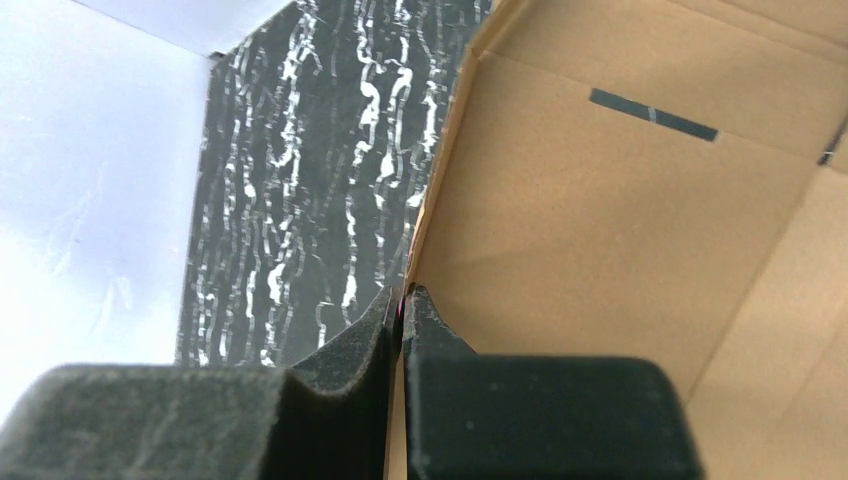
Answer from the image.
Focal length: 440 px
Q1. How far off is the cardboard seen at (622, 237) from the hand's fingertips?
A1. About 10.7 centimeters from the cardboard seen at (622, 237).

